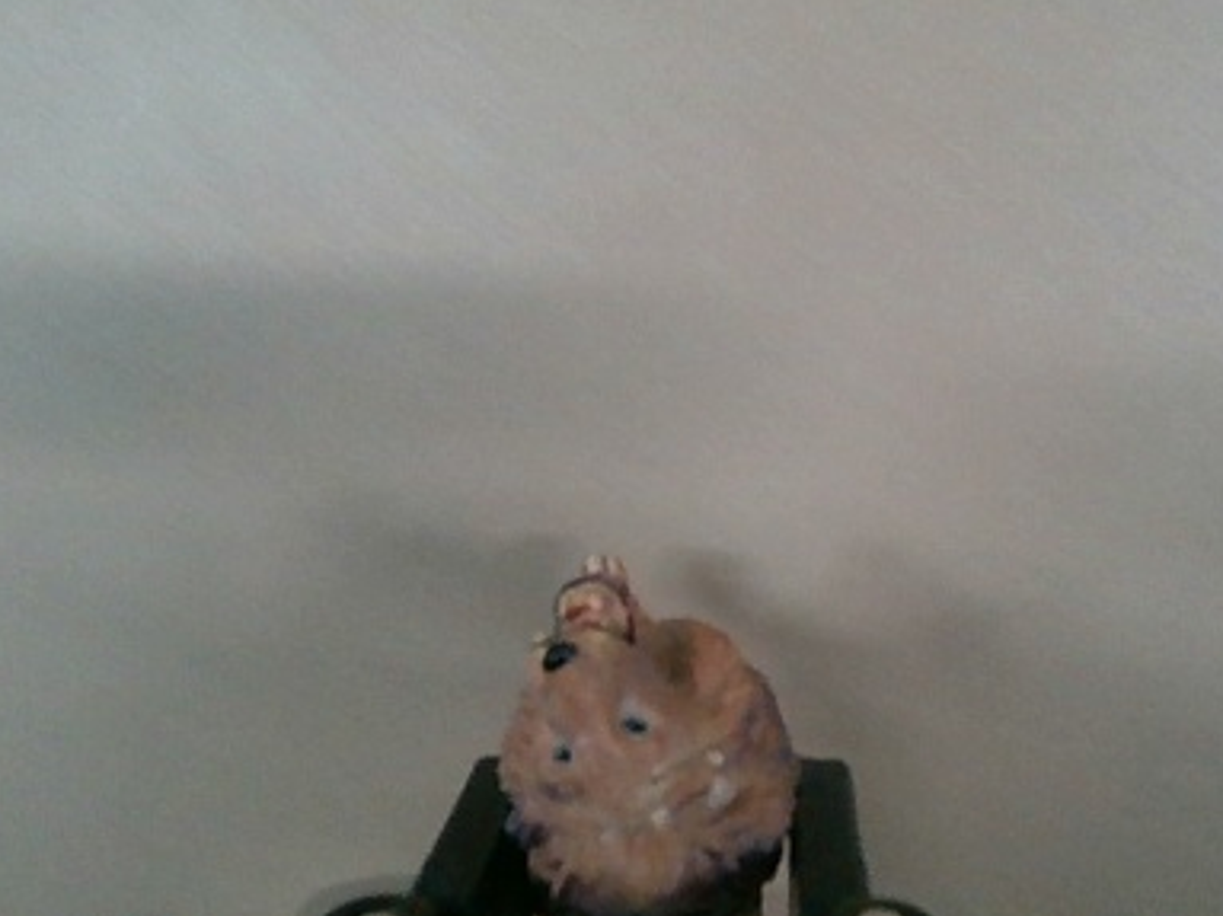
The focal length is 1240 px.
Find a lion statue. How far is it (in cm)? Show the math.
Location: (646, 770)
Endpoints: (528, 863), (780, 863)
Span in the image = 780 − 528 = 252 px
Actual span ≈ 2.7 cm
Depth = focal length × actual span ÷ span in the image = 1240 × 2.7 ÷ 252 = 13.3 cm
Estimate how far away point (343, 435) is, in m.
0.217
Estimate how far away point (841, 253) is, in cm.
20.1
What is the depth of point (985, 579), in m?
0.204
